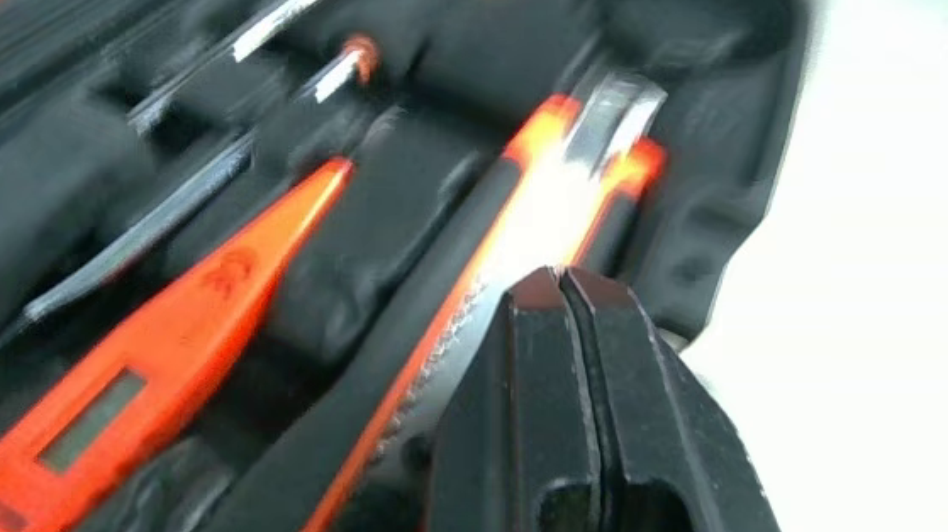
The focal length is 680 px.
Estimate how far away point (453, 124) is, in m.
0.150
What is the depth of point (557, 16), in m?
0.168
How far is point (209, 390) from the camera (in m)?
0.106
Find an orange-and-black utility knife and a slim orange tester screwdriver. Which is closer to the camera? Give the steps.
Orange-and-black utility knife: pixel (506, 212), depth ≈ 12.3 cm
Slim orange tester screwdriver: pixel (151, 390), depth ≈ 9.9 cm
Compare the depths: 9.9 < 12.3
Closer to the camera: slim orange tester screwdriver
